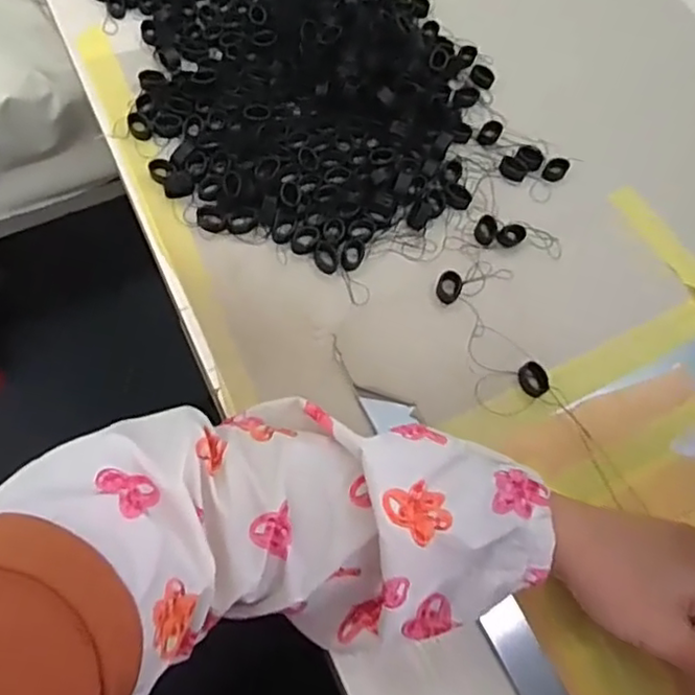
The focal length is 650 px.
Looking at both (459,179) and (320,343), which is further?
(459,179)

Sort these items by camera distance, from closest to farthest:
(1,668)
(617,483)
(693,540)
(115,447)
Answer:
(1,668), (115,447), (693,540), (617,483)

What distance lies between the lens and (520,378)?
16.39 inches

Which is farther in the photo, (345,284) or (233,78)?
(233,78)

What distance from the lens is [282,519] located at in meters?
0.30

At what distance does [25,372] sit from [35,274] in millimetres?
216

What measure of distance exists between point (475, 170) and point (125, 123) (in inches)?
10.21

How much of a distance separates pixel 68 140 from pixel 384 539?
52.6cm

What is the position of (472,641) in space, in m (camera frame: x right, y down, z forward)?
(0.062, 0.147, 0.353)

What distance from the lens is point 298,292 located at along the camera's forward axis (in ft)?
1.39

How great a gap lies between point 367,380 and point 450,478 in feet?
0.33

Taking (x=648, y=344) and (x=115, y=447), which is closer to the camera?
(x=115, y=447)

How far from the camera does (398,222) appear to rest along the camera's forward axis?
1.489 ft

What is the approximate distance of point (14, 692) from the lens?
19.8cm

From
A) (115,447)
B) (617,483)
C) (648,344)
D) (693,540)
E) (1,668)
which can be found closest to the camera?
(1,668)

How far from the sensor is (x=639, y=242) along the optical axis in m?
0.48

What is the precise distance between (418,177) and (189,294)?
183 millimetres

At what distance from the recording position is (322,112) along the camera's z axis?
0.47 metres

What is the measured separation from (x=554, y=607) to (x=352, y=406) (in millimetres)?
149

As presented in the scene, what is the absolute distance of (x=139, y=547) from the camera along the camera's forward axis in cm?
26.2

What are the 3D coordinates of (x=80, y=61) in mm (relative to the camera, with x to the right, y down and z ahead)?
(-207, -222, 475)

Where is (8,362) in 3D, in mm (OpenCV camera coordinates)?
(-715, 29, 1343)

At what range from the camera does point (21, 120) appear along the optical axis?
22.40 inches
